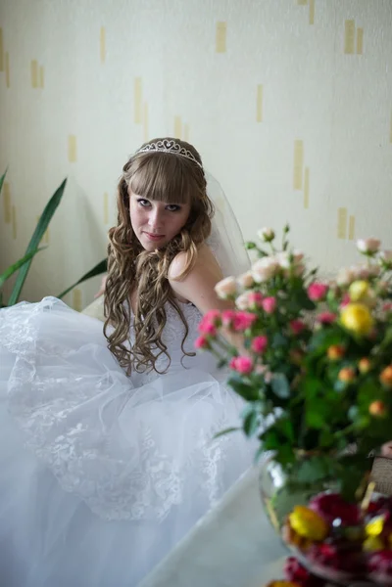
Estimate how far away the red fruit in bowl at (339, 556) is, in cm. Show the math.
Edges: (307, 553), (364, 562)
Actual size ≈ 7.5 cm
Size in pixels = √((364 - 307)² + (562 - 553)²) = 58 px
Focal length ≈ 680 px
Distance = focal length × actual size / size in pixels = 680 × 7.5 / 58 = 87.9 cm
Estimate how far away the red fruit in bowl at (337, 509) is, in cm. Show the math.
Edges: (314, 497), (358, 523)
Actual size ≈ 7.0 cm
Size in pixels = √((358 - 314)² + (523 - 497)²) = 51 px
Distance = focal length × actual size / size in pixels = 680 × 7.0 / 51 = 93.3 cm
